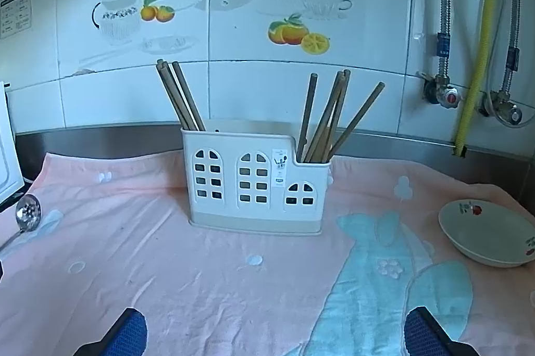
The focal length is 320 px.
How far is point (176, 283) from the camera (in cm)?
35.4
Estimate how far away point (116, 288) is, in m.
0.338
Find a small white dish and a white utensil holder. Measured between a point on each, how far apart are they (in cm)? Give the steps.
Small white dish: pixel (483, 230), depth ≈ 44.8 cm
White utensil holder: pixel (246, 183), depth ≈ 41.3 cm
Difference across the image ≈ 38.7 cm
Depth difference = 44.8 − 41.3 = 3.5 cm
Distance = √(difference across the image² + depth difference²) = √(38.7² + 3.5²) = 38.9 cm
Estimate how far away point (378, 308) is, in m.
0.328
